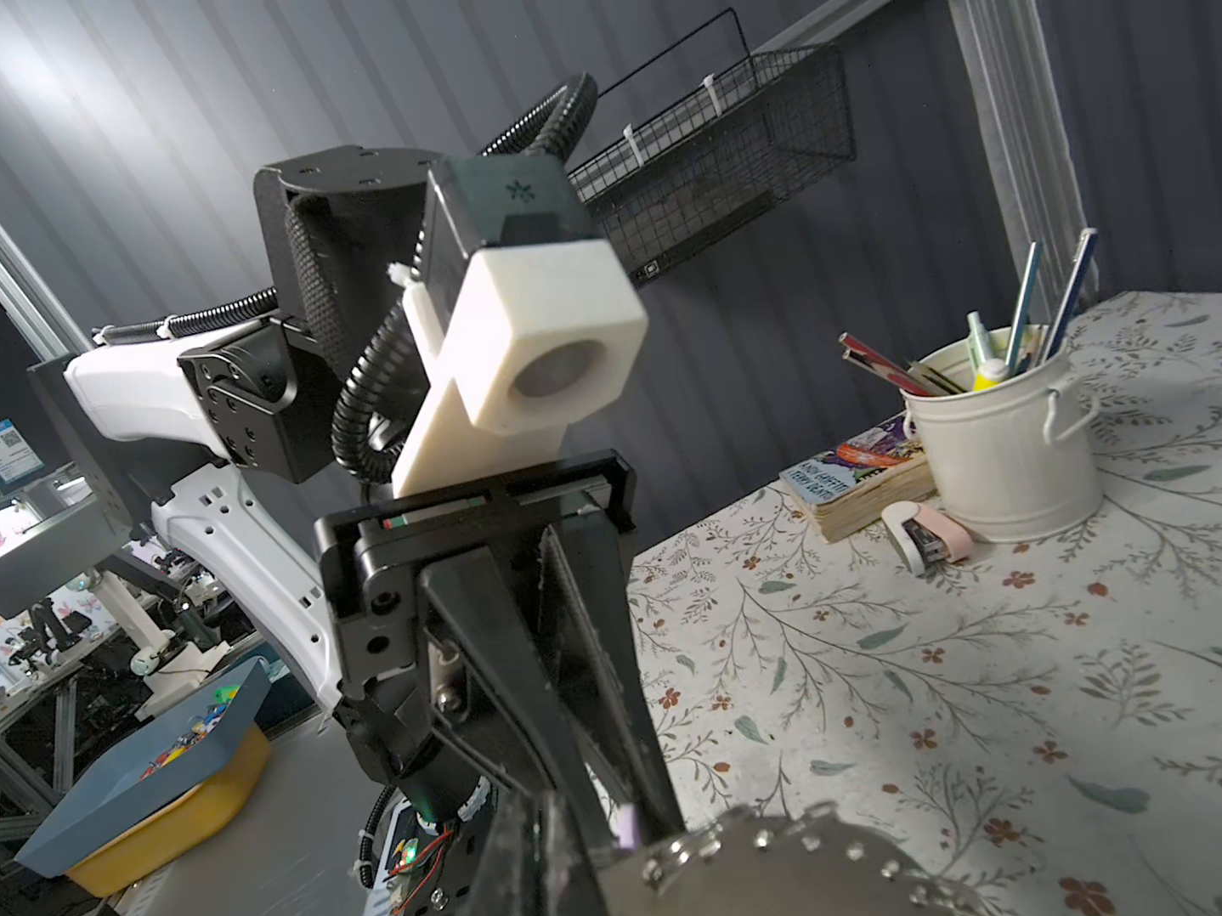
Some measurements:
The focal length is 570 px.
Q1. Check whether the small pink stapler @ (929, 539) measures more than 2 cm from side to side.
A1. Yes

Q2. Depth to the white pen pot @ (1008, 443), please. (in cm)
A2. The white pen pot @ (1008, 443) sits about 37.5 cm away.

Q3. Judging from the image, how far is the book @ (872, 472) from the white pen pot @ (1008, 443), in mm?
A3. Roughly 137 mm in a straight line.

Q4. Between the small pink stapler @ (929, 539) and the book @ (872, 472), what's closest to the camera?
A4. The closer one is the small pink stapler.

